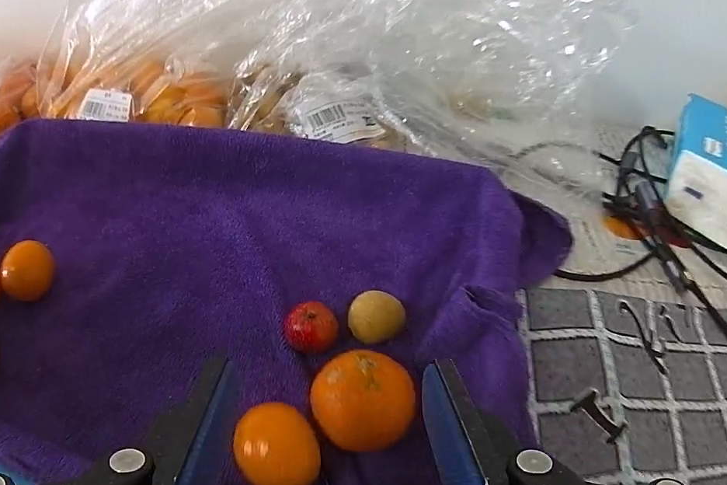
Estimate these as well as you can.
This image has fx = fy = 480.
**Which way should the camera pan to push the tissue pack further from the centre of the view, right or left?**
left

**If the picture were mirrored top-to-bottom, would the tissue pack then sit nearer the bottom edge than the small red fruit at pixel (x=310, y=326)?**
yes

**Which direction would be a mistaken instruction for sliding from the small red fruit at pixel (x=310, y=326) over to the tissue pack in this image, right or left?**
left

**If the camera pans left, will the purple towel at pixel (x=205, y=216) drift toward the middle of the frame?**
yes

